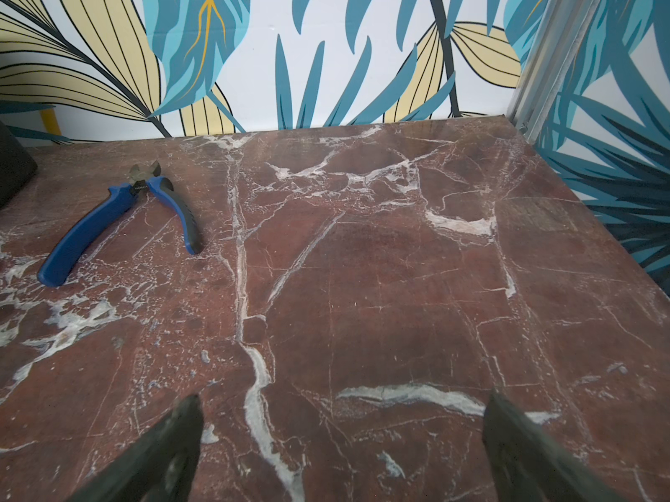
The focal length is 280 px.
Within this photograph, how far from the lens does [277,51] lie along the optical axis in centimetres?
36.0

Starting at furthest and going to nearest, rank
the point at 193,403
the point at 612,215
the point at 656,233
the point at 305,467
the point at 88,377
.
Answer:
the point at 612,215, the point at 656,233, the point at 88,377, the point at 305,467, the point at 193,403

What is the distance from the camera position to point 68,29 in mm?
335

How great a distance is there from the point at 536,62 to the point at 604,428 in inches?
16.00

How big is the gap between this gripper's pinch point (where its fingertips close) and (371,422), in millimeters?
88

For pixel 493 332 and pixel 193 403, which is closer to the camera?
pixel 193 403

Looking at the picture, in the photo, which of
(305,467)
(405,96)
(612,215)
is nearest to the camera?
(305,467)

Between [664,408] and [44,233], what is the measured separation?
50.6 cm

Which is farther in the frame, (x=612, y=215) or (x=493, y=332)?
(x=612, y=215)

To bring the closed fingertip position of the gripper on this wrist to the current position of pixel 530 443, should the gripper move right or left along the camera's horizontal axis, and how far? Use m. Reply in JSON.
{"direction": "right", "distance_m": 0.048}

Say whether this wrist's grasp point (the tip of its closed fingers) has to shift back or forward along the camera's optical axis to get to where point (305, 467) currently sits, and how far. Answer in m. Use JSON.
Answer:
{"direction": "forward", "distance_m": 0.061}

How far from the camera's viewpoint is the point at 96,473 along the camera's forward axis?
161 mm

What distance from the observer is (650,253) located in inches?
10.71

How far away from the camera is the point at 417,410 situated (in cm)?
17.1

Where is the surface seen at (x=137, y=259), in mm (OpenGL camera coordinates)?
(-176, -7, -256)

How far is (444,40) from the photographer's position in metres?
0.359

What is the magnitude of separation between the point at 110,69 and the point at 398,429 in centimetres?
49.4

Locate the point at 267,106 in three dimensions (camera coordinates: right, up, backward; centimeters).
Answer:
(-9.6, 19.3, -40.4)

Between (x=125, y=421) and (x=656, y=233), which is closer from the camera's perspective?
(x=125, y=421)

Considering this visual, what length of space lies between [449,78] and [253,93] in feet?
0.899

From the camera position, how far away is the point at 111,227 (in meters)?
0.283

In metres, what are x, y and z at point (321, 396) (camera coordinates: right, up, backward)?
(-0.008, -0.085, -0.179)

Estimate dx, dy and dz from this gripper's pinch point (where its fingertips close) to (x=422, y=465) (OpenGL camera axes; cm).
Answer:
(4.5, -6.0, -5.9)

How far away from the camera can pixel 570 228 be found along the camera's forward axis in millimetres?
254

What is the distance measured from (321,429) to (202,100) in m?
0.411

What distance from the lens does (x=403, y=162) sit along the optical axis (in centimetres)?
32.9

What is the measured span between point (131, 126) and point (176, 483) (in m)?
0.474
